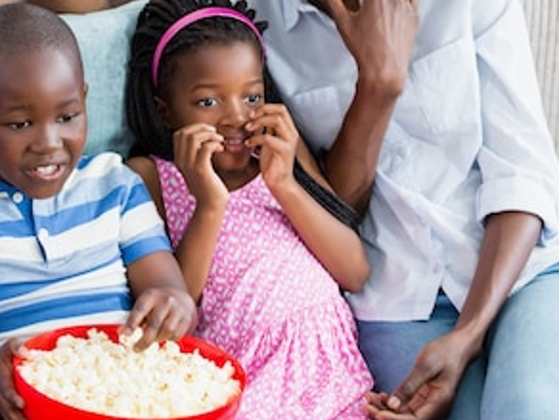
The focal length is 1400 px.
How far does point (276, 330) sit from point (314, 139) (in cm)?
33

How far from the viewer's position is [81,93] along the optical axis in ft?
5.81

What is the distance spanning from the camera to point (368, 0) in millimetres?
1939

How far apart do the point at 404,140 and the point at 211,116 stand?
0.30 metres

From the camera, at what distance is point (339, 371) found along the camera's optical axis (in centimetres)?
188

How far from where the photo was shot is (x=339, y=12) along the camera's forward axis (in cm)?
193

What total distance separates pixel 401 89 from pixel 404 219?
19 centimetres

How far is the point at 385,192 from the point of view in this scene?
199 cm

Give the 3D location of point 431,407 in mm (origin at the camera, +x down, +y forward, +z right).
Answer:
(249, 1809, 191)

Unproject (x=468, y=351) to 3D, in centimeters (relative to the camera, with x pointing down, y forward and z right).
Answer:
(18, 186, 24)

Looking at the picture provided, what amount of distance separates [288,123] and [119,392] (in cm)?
48

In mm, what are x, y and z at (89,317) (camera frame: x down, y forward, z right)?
(136, 1769, -241)

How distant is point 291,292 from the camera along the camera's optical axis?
1.88m

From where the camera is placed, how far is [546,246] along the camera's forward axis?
2003 mm

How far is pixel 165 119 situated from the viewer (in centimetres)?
197

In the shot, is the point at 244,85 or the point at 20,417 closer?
the point at 20,417

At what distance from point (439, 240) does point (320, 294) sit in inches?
7.8

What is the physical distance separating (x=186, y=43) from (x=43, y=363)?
1.78 feet

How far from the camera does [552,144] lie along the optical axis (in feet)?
6.80

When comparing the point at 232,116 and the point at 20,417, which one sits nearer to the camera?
the point at 20,417
